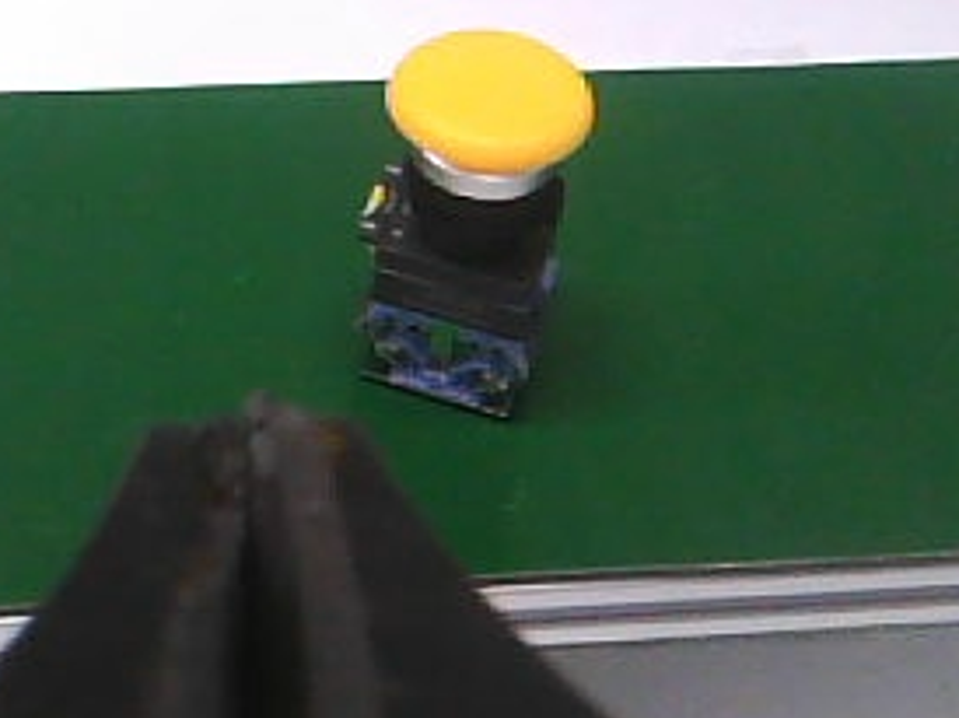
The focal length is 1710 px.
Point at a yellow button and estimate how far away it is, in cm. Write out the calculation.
Pixel: (488, 99)
Endpoints: (390, 103), (593, 103)
Span in the image = 593 - 390 = 203 px
Real span ≈ 3.8 cm
Distance = focal length × real span / span in the image = 1710 × 3.8 / 203 = 32.0 cm
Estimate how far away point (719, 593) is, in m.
0.334
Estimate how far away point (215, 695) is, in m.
0.086
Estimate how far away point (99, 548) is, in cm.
9.8
